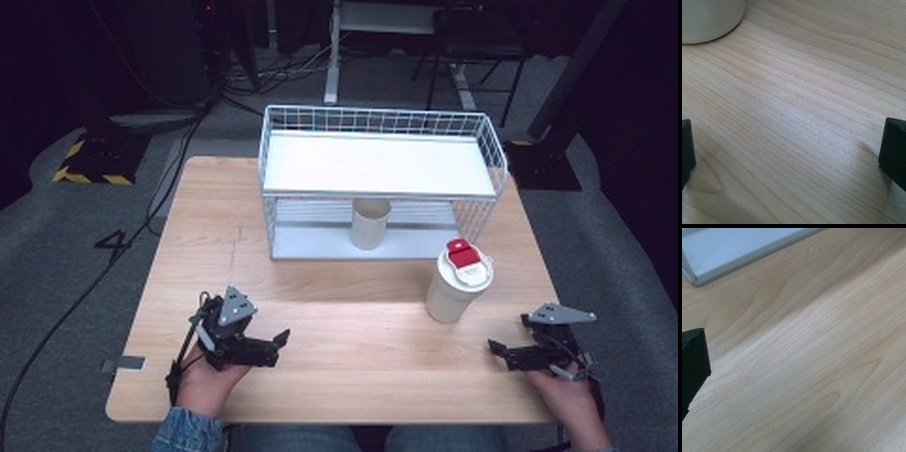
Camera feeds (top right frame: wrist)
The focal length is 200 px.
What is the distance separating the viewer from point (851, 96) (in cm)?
12.0

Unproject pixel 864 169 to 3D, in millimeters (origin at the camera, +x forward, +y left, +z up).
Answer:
(101, -33, -27)

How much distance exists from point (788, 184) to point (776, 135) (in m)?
0.025

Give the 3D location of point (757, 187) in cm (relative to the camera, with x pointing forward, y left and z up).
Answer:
(9.1, 1.7, -3.4)

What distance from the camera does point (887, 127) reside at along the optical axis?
8.6 cm

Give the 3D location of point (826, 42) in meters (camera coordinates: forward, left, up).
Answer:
(0.137, -0.021, 0.046)

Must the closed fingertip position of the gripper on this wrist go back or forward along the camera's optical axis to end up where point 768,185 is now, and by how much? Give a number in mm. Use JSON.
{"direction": "back", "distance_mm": 21}

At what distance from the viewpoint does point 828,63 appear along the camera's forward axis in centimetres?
12.9

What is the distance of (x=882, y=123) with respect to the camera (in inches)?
4.48

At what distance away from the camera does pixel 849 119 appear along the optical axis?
11.2cm

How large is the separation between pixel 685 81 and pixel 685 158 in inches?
2.30

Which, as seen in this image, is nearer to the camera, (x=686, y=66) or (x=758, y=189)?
(x=758, y=189)

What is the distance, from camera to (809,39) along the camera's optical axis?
0.450ft

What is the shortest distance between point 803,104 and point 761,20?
73 mm

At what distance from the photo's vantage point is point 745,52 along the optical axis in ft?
0.415

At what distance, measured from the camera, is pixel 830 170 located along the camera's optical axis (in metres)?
0.099

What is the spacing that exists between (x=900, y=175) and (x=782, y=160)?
0.158 ft

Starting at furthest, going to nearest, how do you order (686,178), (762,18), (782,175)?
(762,18) > (782,175) > (686,178)

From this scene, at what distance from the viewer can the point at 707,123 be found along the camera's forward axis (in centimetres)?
10.2

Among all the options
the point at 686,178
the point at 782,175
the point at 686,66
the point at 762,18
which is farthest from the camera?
the point at 762,18

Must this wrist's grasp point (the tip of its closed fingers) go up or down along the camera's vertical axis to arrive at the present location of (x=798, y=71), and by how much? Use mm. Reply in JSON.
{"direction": "up", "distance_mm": 33}

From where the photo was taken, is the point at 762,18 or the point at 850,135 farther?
the point at 762,18

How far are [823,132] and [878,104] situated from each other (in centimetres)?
3.6

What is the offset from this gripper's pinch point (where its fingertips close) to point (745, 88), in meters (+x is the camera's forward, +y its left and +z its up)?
(0.001, 0.022, 0.022)

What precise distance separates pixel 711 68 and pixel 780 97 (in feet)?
0.152

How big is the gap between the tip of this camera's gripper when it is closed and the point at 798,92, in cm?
2.2
